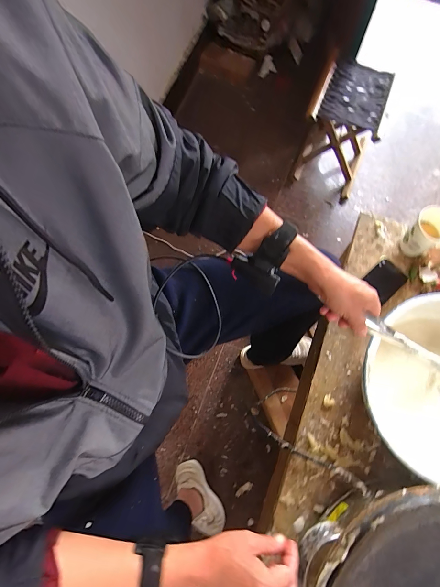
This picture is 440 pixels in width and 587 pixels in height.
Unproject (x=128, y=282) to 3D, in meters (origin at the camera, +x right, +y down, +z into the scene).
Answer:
(-0.073, -0.006, 0.252)

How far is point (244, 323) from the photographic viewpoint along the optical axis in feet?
1.70

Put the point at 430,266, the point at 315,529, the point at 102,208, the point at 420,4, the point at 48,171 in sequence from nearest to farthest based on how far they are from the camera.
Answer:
the point at 48,171 < the point at 102,208 < the point at 315,529 < the point at 430,266 < the point at 420,4

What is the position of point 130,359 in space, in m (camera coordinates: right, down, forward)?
(-0.089, 0.071, 0.305)

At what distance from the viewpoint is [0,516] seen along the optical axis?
0.22 meters

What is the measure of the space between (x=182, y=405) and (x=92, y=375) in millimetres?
187

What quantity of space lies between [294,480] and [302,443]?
6.1cm

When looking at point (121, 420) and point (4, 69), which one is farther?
point (121, 420)

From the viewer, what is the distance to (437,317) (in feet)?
1.61

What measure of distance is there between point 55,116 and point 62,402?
0.738ft

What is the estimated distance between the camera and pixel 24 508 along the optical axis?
24.1cm

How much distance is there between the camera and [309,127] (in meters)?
1.31

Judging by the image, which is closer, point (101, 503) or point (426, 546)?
point (426, 546)

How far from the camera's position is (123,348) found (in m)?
0.29

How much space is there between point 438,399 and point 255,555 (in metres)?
0.40

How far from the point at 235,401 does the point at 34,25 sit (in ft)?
3.10

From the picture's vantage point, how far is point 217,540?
0.32 metres

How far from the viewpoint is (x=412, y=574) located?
0.30m

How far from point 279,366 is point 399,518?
1.857ft

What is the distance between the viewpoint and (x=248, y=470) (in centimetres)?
86.9

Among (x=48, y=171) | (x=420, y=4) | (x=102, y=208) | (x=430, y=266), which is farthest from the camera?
(x=420, y=4)

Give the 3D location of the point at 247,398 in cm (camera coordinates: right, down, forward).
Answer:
(9.9, 35.9, 95.0)
